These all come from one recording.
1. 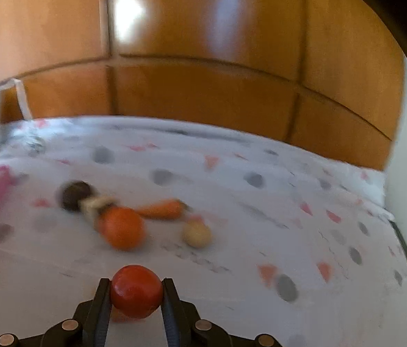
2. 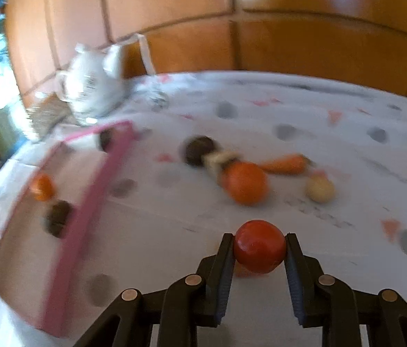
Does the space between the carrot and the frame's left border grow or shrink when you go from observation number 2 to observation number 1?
shrink

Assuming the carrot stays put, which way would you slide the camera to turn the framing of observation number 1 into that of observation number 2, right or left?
left

